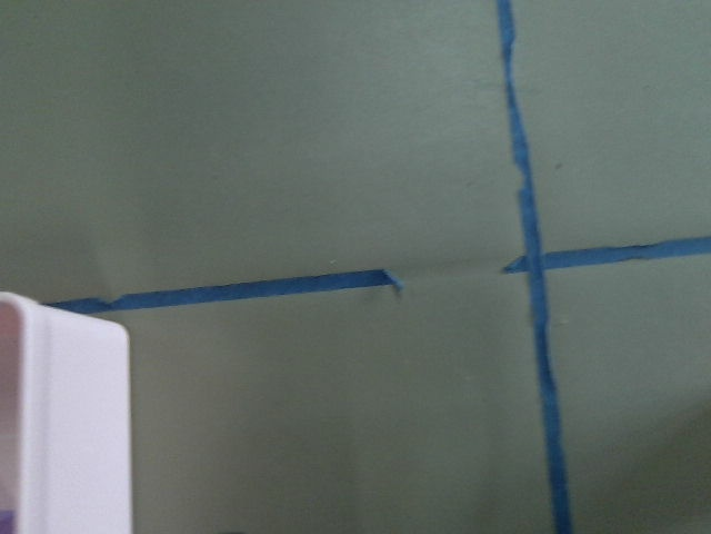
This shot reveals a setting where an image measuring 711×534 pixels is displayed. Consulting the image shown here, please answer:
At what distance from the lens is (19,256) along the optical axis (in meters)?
0.338

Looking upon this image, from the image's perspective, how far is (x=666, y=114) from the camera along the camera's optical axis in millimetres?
319

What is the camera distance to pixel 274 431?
31.1 centimetres

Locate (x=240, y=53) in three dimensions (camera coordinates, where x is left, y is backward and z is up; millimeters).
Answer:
(78, -345, 142)

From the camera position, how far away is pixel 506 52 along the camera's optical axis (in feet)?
1.088

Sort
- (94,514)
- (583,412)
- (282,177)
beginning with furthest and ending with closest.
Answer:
(282,177), (583,412), (94,514)

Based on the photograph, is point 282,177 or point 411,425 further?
point 282,177

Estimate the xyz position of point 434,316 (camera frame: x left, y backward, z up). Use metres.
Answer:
(-0.048, -0.313, -0.031)

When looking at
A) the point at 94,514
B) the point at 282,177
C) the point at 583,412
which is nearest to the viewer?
the point at 94,514

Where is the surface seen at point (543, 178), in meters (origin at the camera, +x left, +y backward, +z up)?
(-0.116, -0.319, 0.054)

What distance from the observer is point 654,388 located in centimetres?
29.9

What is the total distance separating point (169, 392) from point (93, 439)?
0.183 ft

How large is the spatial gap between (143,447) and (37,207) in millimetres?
173

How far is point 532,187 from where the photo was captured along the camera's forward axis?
319mm

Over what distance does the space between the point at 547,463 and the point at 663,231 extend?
0.508 ft

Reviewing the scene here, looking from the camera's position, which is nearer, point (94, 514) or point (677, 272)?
point (94, 514)

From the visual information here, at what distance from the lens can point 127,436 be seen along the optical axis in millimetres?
306

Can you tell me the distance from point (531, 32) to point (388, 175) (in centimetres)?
13.2

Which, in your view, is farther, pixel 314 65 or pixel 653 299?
pixel 314 65

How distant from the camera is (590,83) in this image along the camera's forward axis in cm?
32.5

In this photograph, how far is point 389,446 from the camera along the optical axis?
30.5 cm

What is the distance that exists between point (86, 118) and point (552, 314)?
1.081 ft

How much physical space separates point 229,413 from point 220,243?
106mm
